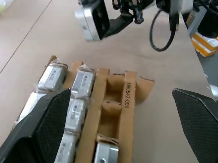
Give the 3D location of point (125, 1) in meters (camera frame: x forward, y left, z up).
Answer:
(0.206, -0.023, 0.113)

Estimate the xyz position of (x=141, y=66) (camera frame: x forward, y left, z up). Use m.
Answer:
(0.283, -0.063, 0.029)

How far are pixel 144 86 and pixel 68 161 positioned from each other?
0.141 metres

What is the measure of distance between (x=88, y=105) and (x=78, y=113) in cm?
2.0

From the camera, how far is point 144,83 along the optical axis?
21.6 cm

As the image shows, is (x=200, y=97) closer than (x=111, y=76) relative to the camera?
Yes

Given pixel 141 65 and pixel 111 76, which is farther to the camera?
pixel 141 65

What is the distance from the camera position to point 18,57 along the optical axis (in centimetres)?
27.5

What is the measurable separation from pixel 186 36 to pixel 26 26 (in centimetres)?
37.6

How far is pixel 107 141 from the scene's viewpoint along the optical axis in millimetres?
159

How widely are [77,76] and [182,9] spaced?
156 millimetres

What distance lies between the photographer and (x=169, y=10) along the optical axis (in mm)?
187

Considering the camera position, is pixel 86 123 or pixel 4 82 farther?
pixel 4 82

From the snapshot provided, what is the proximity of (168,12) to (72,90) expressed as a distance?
16.1 cm

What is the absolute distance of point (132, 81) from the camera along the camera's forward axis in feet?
0.730

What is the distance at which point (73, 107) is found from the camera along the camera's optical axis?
0.175 m

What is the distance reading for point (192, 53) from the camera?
32.0 centimetres

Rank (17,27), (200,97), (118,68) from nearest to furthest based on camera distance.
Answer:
(200,97)
(118,68)
(17,27)

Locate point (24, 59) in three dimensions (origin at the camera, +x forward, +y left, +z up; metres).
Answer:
(0.270, 0.157, 0.040)

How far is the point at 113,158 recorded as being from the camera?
149mm

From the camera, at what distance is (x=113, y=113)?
0.202 meters

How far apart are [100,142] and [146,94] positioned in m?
0.108

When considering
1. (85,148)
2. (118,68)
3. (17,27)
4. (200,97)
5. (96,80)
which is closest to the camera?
(200,97)
